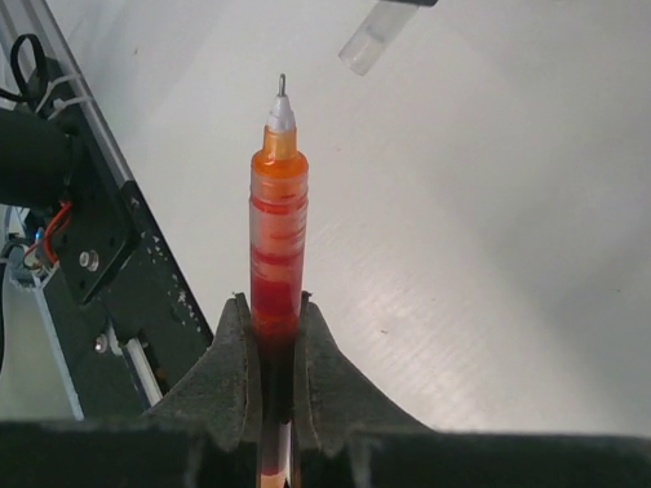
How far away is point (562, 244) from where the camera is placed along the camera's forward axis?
0.198 metres

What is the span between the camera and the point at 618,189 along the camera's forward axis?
0.190 m

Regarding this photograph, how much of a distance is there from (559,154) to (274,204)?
0.477 ft

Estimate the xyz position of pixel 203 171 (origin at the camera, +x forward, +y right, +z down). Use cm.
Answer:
(31.1, -6.9, -4.1)

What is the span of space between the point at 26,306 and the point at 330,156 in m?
0.287

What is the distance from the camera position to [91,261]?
34.1cm

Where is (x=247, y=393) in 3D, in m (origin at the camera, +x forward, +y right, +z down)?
(0.085, -0.012, 0.023)

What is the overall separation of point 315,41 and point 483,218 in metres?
0.125

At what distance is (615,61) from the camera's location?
0.639 feet

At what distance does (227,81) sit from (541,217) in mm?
186

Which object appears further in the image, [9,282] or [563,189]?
[9,282]

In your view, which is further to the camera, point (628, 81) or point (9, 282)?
point (9, 282)

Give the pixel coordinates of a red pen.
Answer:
(279, 229)

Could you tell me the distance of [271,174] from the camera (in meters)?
0.088

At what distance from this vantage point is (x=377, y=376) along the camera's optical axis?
0.765ft

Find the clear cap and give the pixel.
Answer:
(375, 40)

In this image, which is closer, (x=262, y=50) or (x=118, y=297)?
(x=262, y=50)

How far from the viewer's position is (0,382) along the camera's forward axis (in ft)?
1.369

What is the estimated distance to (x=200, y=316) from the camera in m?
0.299
